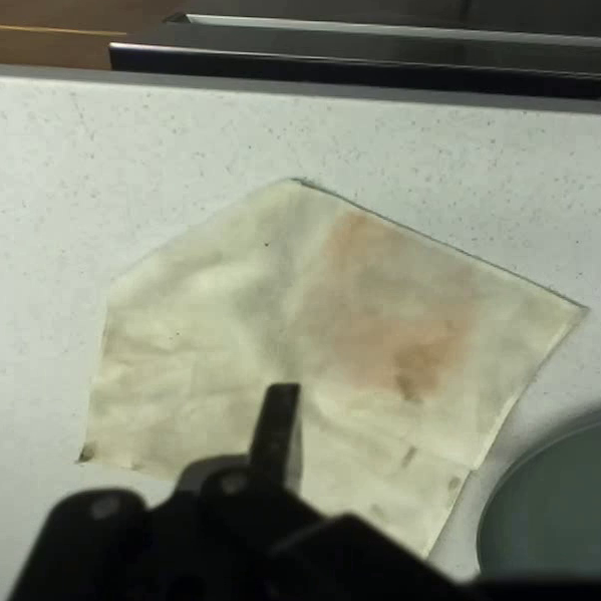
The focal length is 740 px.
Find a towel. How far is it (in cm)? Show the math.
Pixel: (331, 303)
Edge pixels: (109, 299), (512, 408)
Apparent span = sqrt((512 - 109)^2 + (408 - 299)^2) = 417 px
Real span ≈ 28.8 cm
Distance = focal length * real span / apparent span = 740 * 28.8 / 417 = 51.1 cm
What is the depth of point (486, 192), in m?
0.427
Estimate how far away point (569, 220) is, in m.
0.429
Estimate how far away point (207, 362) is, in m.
0.525
